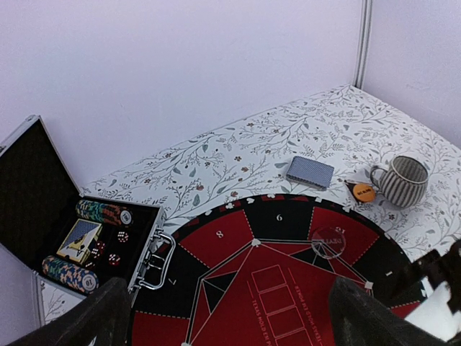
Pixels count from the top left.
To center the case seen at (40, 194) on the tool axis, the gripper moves 13.7 in to the left and 4.3 in down.
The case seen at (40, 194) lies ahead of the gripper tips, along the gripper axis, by 9.6 in.
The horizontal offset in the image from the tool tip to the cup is 12.8 in to the right.
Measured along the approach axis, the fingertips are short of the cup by 10.7 in.
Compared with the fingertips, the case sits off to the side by 13.7 in to the left.
